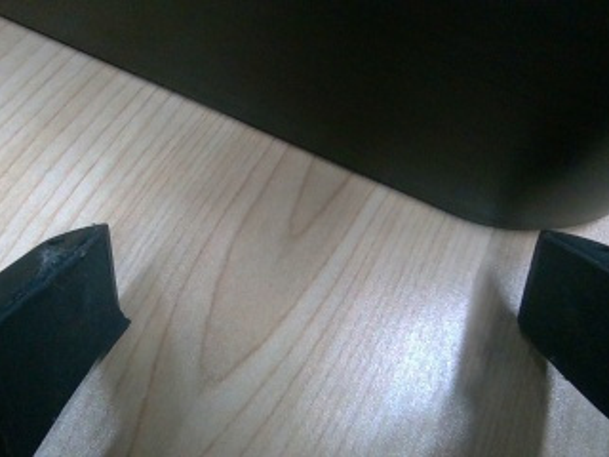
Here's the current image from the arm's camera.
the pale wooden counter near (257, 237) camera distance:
10.3 cm
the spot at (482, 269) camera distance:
10.3 cm
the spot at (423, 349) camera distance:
9.4 cm
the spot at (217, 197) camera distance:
10.7 cm
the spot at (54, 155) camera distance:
10.9 cm
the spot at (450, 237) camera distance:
10.6 cm
